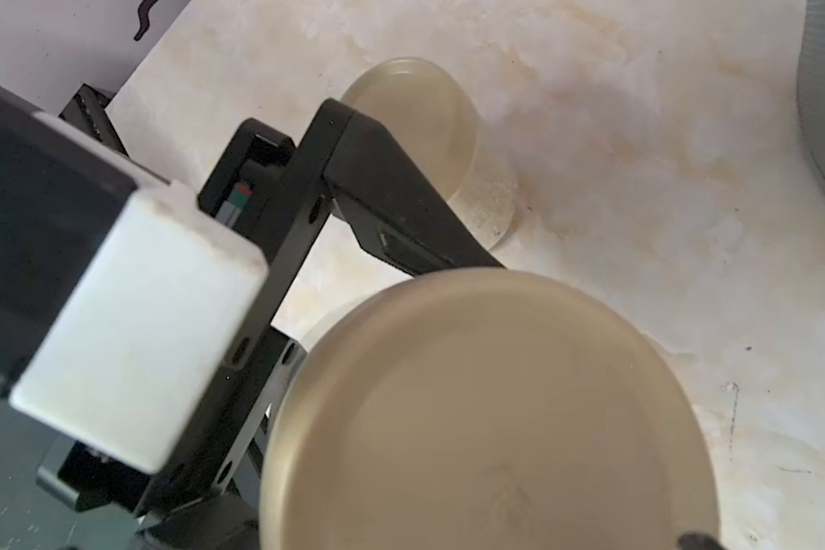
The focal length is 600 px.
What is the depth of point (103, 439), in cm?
7.5
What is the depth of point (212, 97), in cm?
57.1
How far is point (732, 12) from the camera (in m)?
0.364
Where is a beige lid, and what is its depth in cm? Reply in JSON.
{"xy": [491, 477], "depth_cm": 10.4}
